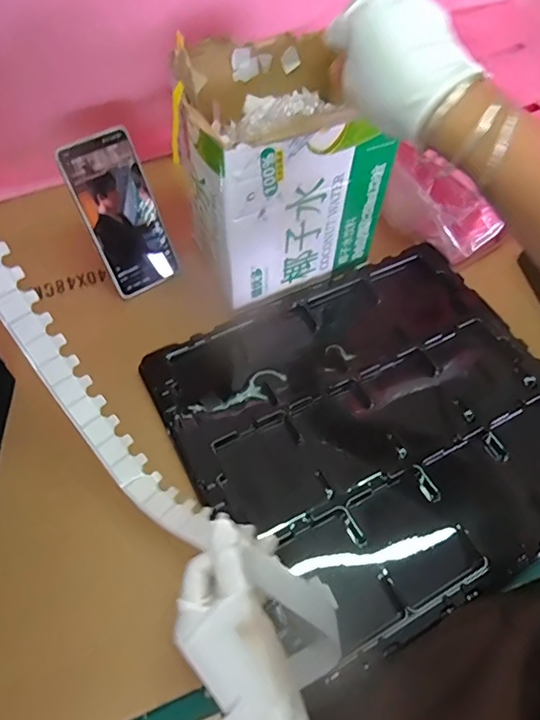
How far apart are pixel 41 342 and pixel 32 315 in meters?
0.022

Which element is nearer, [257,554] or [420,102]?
[420,102]

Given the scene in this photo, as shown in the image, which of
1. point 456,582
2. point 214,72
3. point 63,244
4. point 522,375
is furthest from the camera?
point 63,244

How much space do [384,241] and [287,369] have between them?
0.217 meters

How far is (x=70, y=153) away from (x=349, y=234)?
29.3 centimetres

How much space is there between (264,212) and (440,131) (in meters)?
0.179

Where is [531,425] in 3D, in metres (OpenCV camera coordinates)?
(0.259, 0.065, 0.502)

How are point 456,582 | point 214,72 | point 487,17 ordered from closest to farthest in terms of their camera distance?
1. point 456,582
2. point 214,72
3. point 487,17

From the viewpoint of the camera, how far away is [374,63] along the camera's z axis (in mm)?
335

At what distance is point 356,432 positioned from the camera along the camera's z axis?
68.8 cm

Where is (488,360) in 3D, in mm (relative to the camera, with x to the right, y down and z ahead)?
(238, 0, 552)

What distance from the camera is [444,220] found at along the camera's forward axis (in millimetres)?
562

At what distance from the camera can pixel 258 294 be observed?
55.1 cm

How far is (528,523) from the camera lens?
1.613 feet

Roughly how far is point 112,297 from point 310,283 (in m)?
0.226

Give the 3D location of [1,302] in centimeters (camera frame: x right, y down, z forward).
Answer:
(-19.6, -4.2, 37.0)

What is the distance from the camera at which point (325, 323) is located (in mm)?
695

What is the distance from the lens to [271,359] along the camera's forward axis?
719 millimetres

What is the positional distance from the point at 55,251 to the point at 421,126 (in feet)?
1.418

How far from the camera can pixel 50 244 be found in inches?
23.06

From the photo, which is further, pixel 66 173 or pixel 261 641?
pixel 66 173

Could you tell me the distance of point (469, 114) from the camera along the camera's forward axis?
0.325 metres

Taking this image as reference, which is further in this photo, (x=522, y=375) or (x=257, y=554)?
(x=522, y=375)
